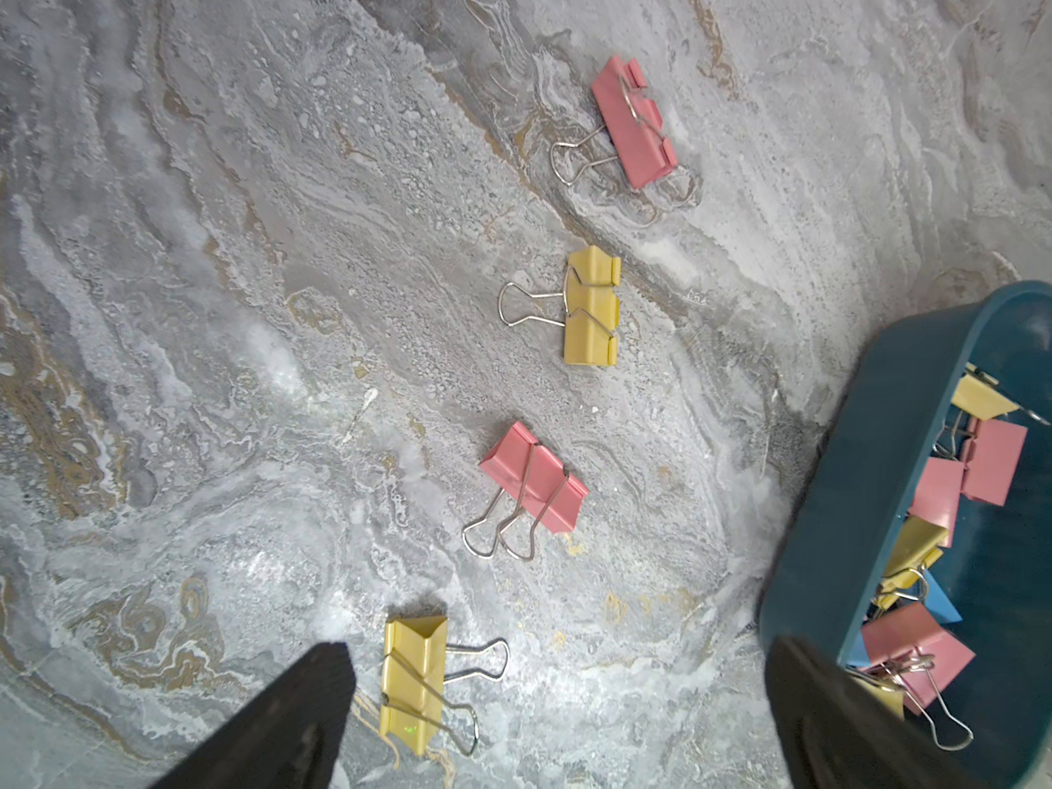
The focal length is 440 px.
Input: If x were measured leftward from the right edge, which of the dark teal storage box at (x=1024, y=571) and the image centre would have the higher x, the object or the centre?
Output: the centre
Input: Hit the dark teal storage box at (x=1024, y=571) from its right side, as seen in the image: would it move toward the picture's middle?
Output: yes
